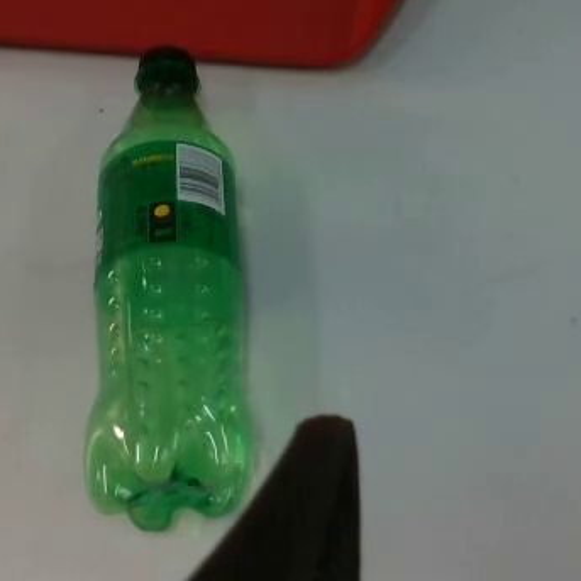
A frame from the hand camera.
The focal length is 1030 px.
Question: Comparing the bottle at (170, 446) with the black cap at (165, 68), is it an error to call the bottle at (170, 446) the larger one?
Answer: No

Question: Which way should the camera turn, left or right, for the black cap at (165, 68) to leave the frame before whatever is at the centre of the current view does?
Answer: Right

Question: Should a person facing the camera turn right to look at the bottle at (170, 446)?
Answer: Yes

